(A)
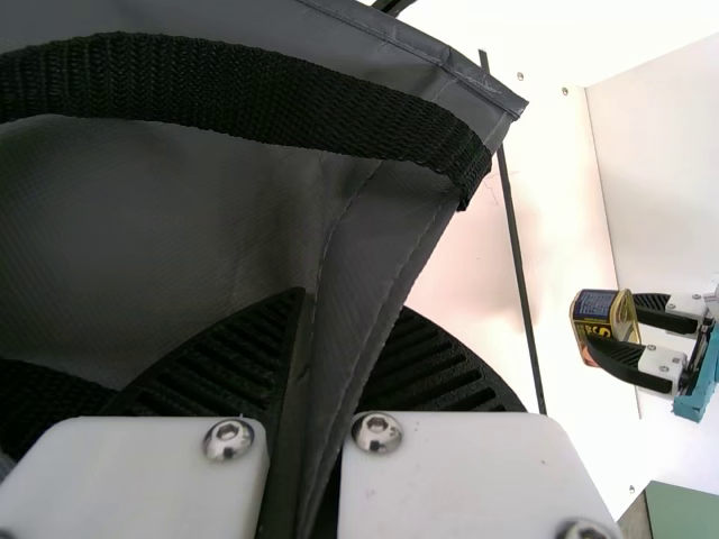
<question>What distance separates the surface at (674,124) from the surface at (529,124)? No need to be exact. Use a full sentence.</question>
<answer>The direct distance between the surface at (674,124) and the surface at (529,124) works out to 10 inches.</answer>
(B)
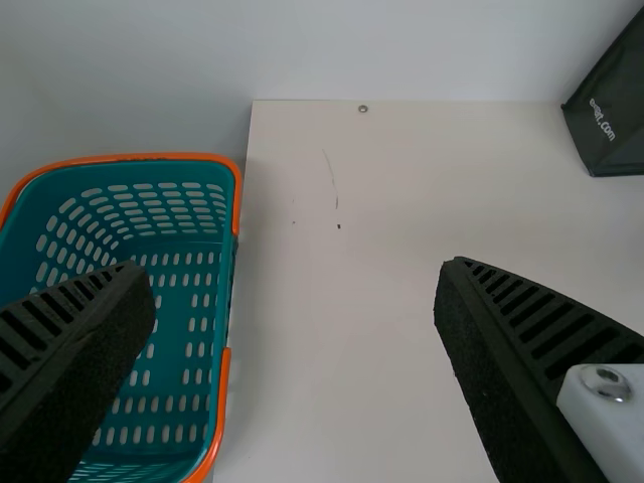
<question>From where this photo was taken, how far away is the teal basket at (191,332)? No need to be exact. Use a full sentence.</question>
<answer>In camera coordinates, the teal basket at (191,332) has a depth of 24 inches.</answer>
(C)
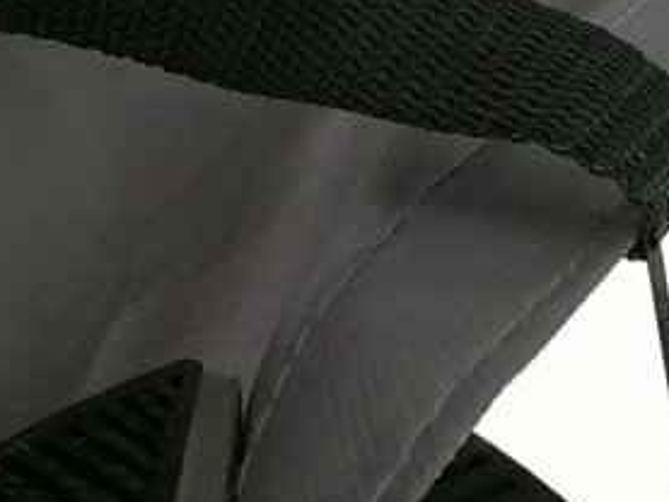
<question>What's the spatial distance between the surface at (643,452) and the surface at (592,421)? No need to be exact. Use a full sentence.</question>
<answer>A string stretched from the surface at (643,452) to the surface at (592,421) would measure 2 inches.</answer>
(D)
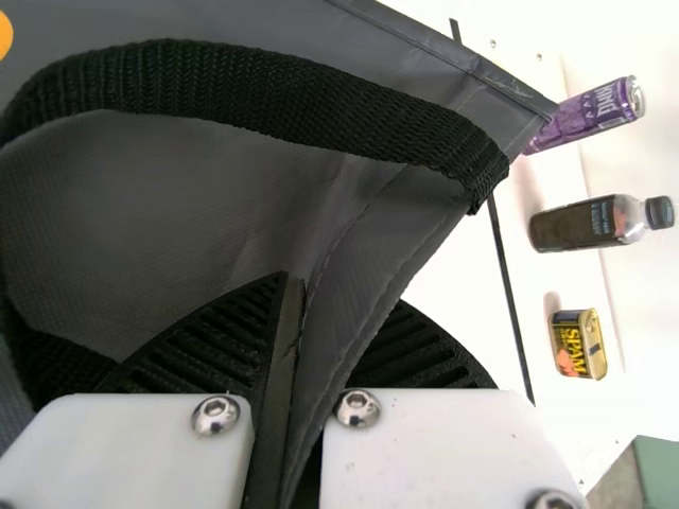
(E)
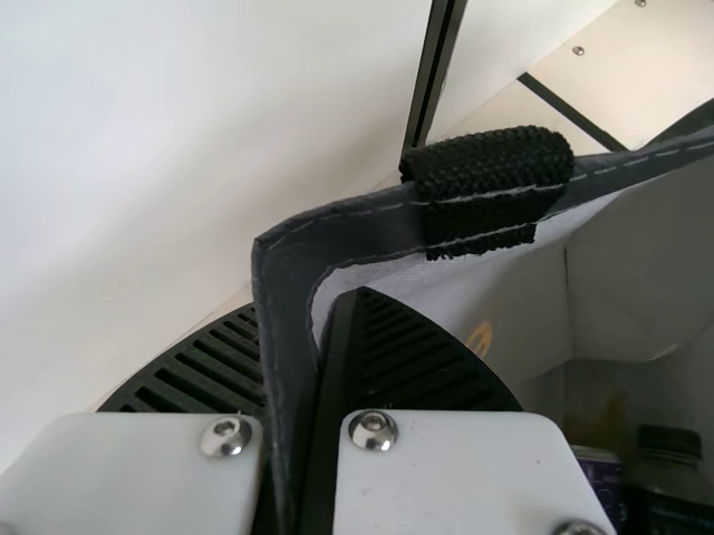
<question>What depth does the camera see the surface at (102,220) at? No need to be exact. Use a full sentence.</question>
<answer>Along the camera's viewing axis, the surface at (102,220) is 9 inches out.</answer>
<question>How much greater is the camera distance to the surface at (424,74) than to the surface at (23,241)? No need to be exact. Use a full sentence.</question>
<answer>In this image, the surface at (424,74) is behind the surface at (23,241) by roughly 5 inches.</answer>
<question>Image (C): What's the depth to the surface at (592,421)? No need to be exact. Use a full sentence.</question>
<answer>The scene depth at the surface at (592,421) is 20 inches.</answer>
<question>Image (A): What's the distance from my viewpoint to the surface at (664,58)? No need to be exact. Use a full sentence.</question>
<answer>Along the camera's viewing axis, the surface at (664,58) is 27 inches out.</answer>
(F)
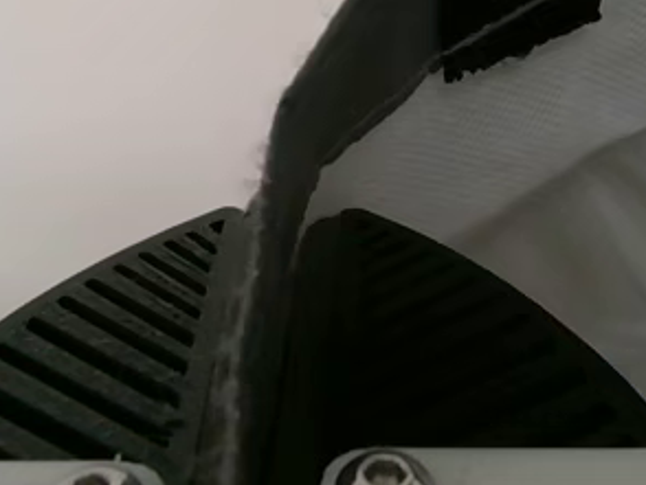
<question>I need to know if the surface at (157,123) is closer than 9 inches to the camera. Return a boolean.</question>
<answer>false</answer>
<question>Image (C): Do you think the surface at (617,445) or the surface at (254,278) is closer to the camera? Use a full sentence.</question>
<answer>When the surface at (617,445) and the surface at (254,278) are compared by distance to the camera, the closer is the surface at (254,278).</answer>
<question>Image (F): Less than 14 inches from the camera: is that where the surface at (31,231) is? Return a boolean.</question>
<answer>false</answer>
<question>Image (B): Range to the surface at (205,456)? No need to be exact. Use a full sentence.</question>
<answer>Looking through the camera, the surface at (205,456) is about 13 inches away.</answer>
